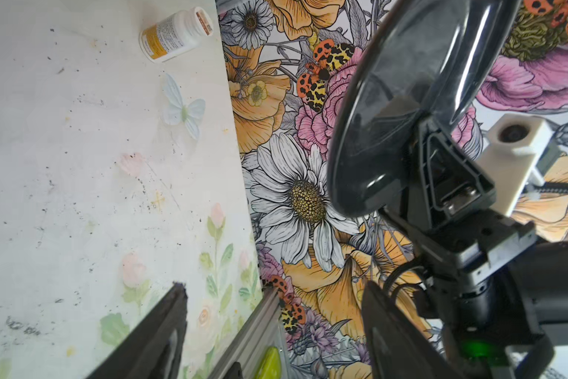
Tell me how far the end effector's fingertips are from the bottle. Answer in centimeters.
Roughly 36.5 cm.
